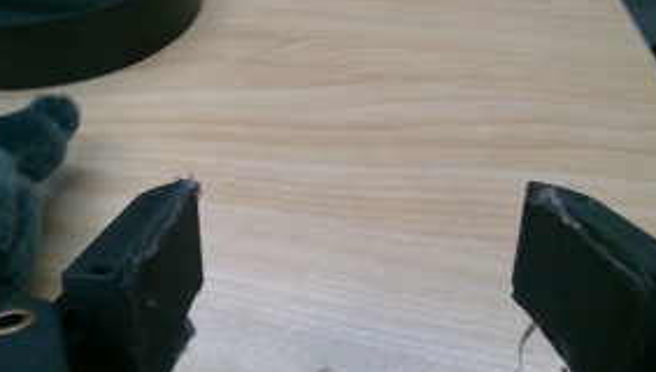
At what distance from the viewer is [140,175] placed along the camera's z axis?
0.181 metres

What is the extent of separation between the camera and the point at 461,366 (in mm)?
139

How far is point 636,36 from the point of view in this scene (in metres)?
0.267

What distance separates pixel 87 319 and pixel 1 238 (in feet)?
0.226

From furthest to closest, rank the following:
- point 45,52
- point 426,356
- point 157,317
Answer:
point 45,52 > point 426,356 > point 157,317

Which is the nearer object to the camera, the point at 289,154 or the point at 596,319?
the point at 596,319

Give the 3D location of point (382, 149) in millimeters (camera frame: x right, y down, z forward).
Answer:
(21, -14, 197)

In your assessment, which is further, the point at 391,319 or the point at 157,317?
the point at 391,319

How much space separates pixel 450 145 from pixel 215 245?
0.326 feet

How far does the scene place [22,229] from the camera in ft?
0.411

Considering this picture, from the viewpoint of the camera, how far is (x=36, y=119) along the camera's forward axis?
6.02 inches

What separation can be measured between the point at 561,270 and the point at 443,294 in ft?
0.234

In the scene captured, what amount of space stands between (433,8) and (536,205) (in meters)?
0.210

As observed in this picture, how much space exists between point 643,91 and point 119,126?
0.229m

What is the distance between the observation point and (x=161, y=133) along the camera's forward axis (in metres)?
0.197

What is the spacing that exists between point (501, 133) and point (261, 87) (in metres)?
0.102

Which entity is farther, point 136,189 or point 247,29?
point 247,29

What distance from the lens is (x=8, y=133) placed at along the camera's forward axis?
0.145 m

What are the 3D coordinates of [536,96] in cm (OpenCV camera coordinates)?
(9.2, -4.0, 22.6)

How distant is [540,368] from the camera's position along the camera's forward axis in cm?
14.0

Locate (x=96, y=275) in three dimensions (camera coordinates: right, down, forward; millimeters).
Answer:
(-31, 12, 66)

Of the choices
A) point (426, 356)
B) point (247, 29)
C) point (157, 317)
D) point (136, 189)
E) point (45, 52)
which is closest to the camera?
point (157, 317)

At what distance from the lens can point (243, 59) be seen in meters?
0.234
